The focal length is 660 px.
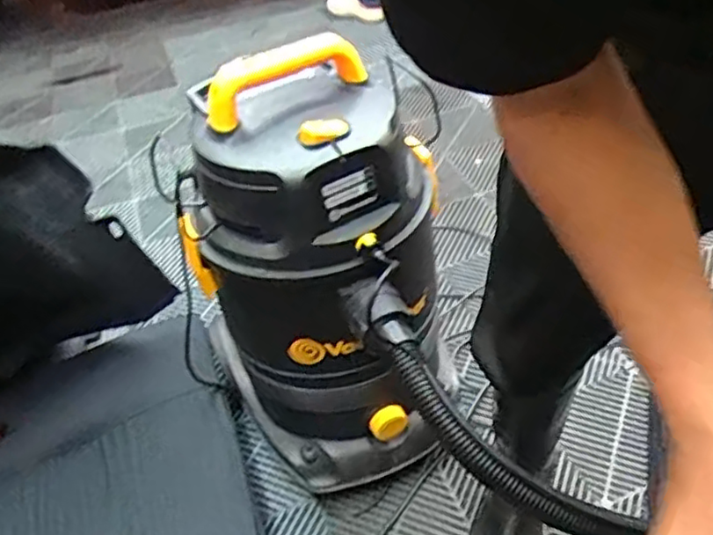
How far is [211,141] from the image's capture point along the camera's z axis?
0.757 m

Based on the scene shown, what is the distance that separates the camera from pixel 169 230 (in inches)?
60.58

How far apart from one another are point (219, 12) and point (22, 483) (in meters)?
1.758

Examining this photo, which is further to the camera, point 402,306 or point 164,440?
point 164,440

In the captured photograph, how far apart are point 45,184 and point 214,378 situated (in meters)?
0.399

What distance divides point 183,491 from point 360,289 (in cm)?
45.9

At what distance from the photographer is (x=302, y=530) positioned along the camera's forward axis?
1007 mm

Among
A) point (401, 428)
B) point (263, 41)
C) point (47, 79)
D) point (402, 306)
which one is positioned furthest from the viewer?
point (263, 41)

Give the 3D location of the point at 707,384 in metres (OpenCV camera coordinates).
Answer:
(0.175, 0.059, 0.322)

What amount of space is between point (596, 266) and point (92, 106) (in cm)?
183.9

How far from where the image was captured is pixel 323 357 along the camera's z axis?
0.861 metres

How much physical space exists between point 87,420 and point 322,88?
0.619 meters

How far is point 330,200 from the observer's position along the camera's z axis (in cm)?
73.6

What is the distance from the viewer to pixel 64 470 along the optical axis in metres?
1.035

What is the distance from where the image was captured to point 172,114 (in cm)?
190.5

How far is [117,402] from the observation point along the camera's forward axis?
1.045m

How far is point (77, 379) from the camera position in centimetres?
106.7

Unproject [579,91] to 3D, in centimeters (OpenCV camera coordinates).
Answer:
(12.6, -9.9, 36.9)

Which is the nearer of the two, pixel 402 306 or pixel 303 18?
pixel 402 306

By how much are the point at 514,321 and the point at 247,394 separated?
1.821 ft

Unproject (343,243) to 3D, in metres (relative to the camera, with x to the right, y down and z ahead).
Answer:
(-0.015, -0.028, 0.774)

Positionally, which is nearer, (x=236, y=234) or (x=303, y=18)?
(x=236, y=234)

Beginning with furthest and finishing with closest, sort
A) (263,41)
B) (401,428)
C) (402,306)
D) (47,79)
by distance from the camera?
(263,41), (47,79), (401,428), (402,306)
